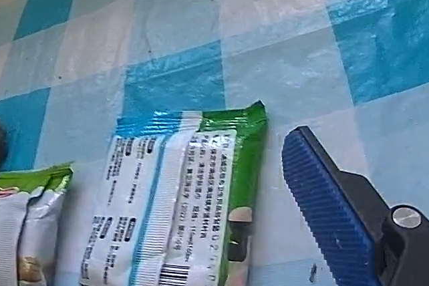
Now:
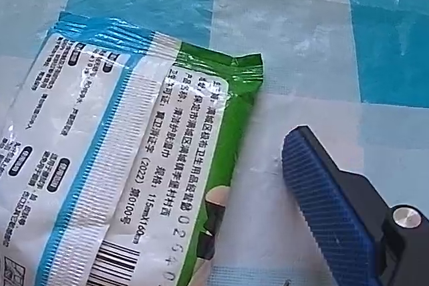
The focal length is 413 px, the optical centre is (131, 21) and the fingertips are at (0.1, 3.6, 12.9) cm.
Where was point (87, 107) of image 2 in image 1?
[141, 180]
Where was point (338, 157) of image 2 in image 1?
[339, 159]
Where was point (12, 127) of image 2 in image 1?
[99, 208]
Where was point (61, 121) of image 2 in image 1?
[127, 194]
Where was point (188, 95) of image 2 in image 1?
[206, 151]
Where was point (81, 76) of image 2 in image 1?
[135, 160]
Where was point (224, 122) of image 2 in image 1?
[235, 162]
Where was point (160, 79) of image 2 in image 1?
[185, 145]
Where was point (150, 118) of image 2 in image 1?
[182, 175]
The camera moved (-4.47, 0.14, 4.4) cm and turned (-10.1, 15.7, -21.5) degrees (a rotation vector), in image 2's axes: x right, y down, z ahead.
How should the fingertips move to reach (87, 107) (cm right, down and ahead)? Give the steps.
In image 1: (141, 180)
Lens distortion: small
Without the rotation = (141, 180) rotated by (10.1, -15.7, 21.5) degrees = (-16, 79)
Shift in x = -16 - 87 = -103 px
Pixels from centre = -16 - 131 = -147 px
Depth = (focal length * move right - pixels from centre * move ahead) / shift = (413 * (-4.47) - (-147) * 4.4) / (-103) = (-1846.11 - (-646.8)) / (-103) = -1199.31 / (-103) = 11.6 cm
Right of the camera = (x - centre x) * depth / focal length = (87 - 131) * 11.6 / 413 = -1.2 cm
Down from the camera = (y - centre y) * depth / focal length = (107 - 21) * 11.6 / 413 = 2.4 cm
From the fingertips = (right, down, depth) - fingertips = (-1.2, 2.4, 11.6) - (0.1, 3.6, 12.9) = (-1.3, -1.2, -1.3) cm
Between the fingers? maybe
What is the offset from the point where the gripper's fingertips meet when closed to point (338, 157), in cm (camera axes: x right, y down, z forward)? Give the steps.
In image 1: (339, 159)
Lens distortion: large, but it has little effect on this depth
Without the rotation = (339, 159) rotated by (10.1, -15.7, 21.5) degrees = (164, 114)
Shift in x = 164 - 338 = -174 px
Pixels from centre = 164 - 131 = 33 px
Depth = (focal length * move right - pixels from centre * move ahead) / shift = (413 * (-4.47) - 33 * 4.4) / (-174) = (-1846.11 - 145.2) / (-174) = -1991.31 / (-174) = 11.4 cm
Right of the camera ~ 6.5 cm
Down from the camera ~ 4.3 cm
From the fingertips = (right, down, depth) - fingertips = (6.5, 4.3, 11.4) - (0.1, 3.6, 12.9) = (6.4, 0.7, -1.5) cm
Between the fingers? no
